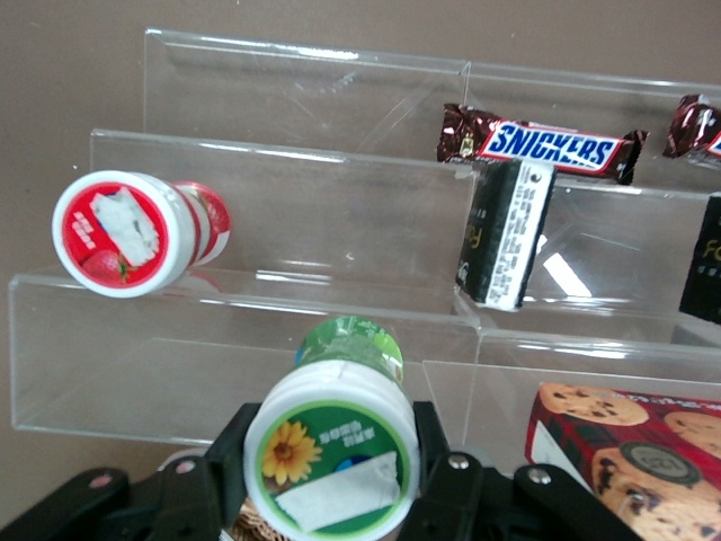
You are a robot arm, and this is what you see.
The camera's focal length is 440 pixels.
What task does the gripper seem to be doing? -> Picking or placing a green-and-white container
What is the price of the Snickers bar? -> The photo doesn't show a price for it, so I can't tell.
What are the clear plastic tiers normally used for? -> They are normally used to hold and display items.
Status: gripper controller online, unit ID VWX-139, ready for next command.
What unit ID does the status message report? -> VWX-139
Depth reading at the gum located at 336,458? -> 13 cm, roughly.
